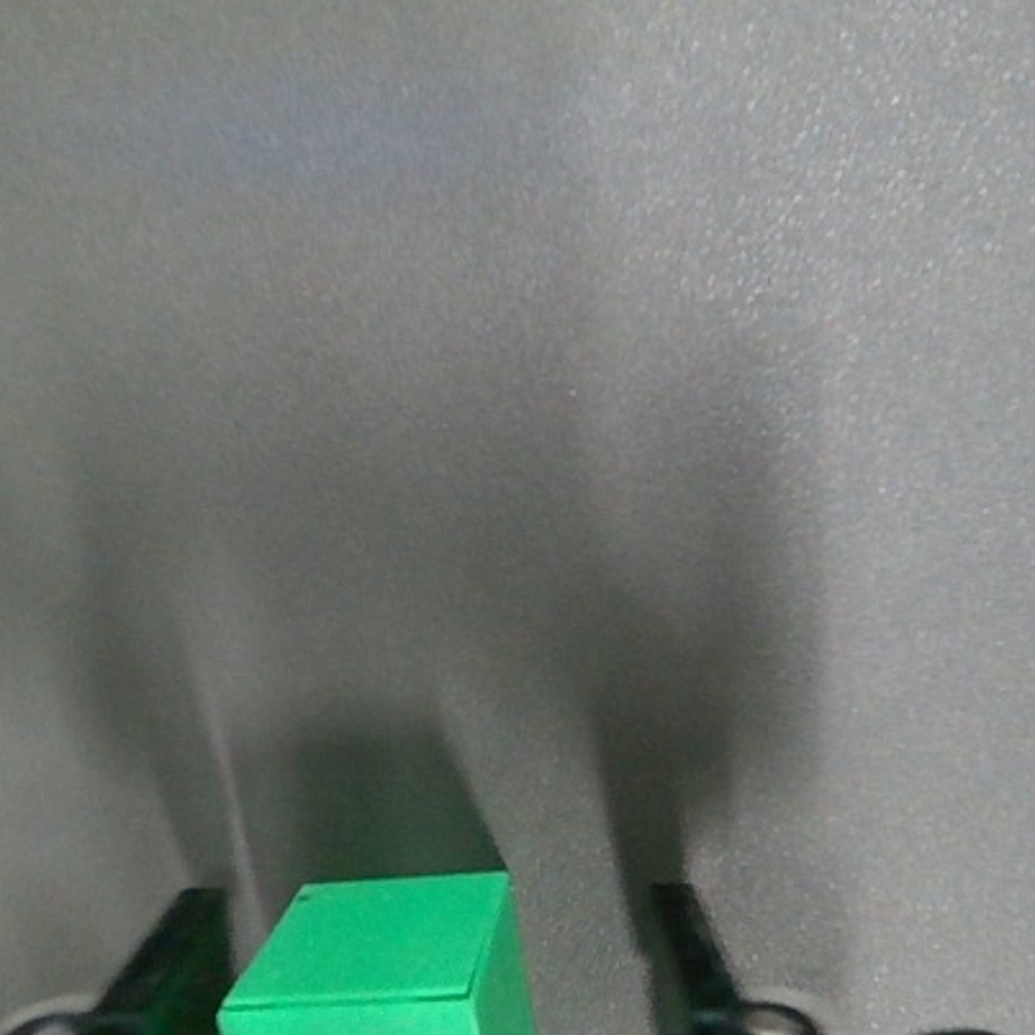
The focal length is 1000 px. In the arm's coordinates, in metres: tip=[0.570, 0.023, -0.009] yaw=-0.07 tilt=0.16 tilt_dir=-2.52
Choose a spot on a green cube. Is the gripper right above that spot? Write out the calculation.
Green cube: pixel (378, 1028)
Where the gripper would land: (441, 972)
Error right in the image: about 0.001 m
Error up in the image: about 0.018 m, ignoring height (the point only appears below the landing spot because of the viewpoint)
Image right, in the arm's axes = (cos(yaw), sin(yaw)) = (cos(-0.07), sin(-0.07)) = (0.998, -0.070)
Image up, in the arm's axes = (-sin(yaw), cos(yaw)) = (0.070, 0.998)
Move = error right * image right + error up * image up = 0.001 * (0.998, -0.070) + 0.018 * (0.070, 0.998) = (0.002, 0.018) m
Target = tip + move = (0.570, 0.023) + (0.002, 0.018) = (0.572, 0.041) m
Distance to move = sqrt(0.002^2 + 0.018^2) = 0.018 m
Lined up (within 0.02 m)? 0.018 < 0.02, so yes
